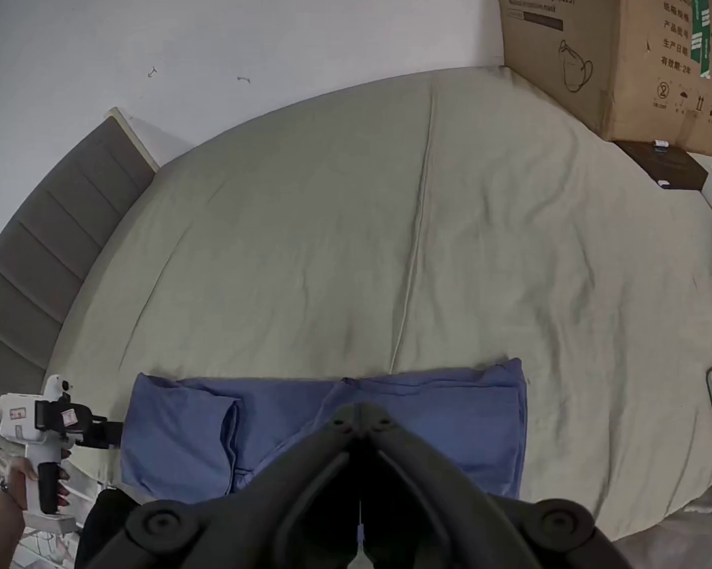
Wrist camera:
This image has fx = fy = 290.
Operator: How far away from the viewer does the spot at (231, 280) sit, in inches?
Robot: about 16.1 in
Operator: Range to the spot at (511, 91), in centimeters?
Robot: about 57.7 cm
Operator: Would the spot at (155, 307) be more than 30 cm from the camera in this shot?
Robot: yes
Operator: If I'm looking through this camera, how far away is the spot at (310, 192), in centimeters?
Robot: about 48.5 cm
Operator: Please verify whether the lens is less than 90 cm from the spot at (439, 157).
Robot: yes
